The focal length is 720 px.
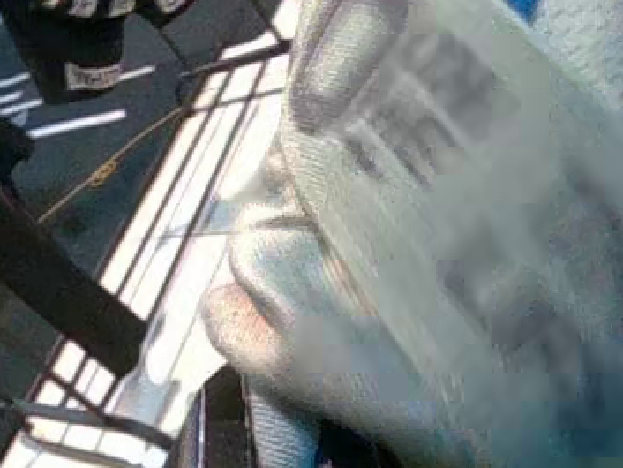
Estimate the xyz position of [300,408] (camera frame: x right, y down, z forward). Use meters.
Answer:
(-0.001, 0.019, 0.080)

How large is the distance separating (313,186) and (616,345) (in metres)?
0.036

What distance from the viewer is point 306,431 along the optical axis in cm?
7.9

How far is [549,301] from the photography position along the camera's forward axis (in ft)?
0.241

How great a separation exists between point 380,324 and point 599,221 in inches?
0.93

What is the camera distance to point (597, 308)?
0.072 meters

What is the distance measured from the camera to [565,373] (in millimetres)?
75

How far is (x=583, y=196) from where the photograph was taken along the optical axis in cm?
7.2

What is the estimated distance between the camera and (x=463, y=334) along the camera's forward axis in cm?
7.7

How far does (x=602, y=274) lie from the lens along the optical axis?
72 millimetres

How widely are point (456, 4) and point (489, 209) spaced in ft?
0.073

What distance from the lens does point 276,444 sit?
77 mm

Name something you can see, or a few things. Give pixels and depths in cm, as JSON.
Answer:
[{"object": "pale green printed cloth", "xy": [530, 218], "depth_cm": 7.4}]

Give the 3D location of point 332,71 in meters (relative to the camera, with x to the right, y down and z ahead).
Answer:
(0.002, -0.019, 0.088)
